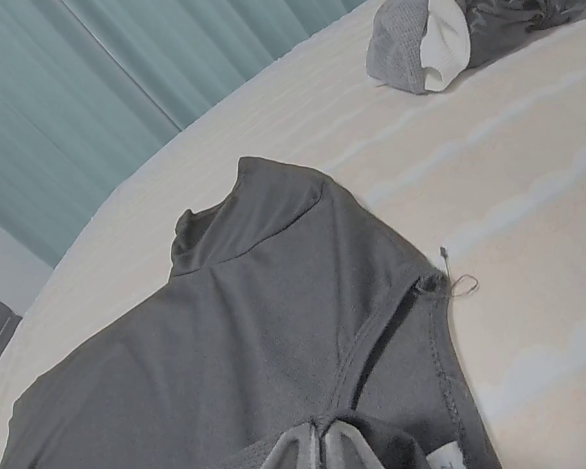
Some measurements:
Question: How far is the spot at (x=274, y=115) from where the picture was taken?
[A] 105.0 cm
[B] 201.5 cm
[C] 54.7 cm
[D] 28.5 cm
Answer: C

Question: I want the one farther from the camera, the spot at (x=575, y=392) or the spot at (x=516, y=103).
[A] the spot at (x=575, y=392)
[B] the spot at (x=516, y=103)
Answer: B

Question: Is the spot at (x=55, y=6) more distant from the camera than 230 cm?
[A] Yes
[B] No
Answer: B

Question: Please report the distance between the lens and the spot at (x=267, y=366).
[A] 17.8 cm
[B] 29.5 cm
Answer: A

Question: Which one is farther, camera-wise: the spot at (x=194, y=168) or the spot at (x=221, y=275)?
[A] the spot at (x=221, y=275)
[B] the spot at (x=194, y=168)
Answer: B

